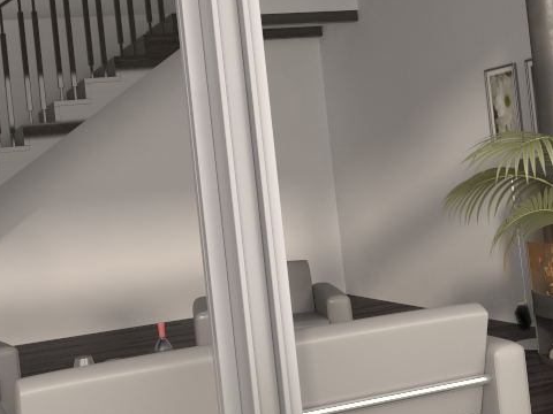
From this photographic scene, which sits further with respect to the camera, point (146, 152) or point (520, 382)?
point (146, 152)

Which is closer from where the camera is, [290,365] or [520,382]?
[290,365]

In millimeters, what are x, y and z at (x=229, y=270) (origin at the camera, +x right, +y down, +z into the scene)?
(-145, 198, 3190)

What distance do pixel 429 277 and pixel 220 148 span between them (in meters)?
5.99

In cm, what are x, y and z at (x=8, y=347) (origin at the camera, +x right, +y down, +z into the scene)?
(-143, 75, 555)

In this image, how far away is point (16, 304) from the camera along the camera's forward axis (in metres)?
9.48

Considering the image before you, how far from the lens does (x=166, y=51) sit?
8976mm

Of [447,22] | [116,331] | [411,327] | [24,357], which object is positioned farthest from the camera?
[116,331]

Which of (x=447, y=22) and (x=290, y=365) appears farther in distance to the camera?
(x=447, y=22)

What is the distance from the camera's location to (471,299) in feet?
27.1

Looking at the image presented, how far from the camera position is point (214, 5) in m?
3.07

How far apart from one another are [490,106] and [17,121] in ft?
14.5

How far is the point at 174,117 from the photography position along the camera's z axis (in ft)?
32.9

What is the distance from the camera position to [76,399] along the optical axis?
347cm

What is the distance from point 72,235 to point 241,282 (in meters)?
6.82

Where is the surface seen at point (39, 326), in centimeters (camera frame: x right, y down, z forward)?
(-219, 110, 956)

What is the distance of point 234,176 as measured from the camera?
122 inches

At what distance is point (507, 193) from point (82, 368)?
4757 millimetres

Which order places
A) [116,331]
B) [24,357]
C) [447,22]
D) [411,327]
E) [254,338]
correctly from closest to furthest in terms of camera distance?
[254,338]
[411,327]
[447,22]
[24,357]
[116,331]

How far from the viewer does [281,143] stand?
1039 centimetres

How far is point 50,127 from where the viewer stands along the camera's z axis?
28.3 ft

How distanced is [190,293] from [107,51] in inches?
98.0

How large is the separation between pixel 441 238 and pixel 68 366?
10.5ft
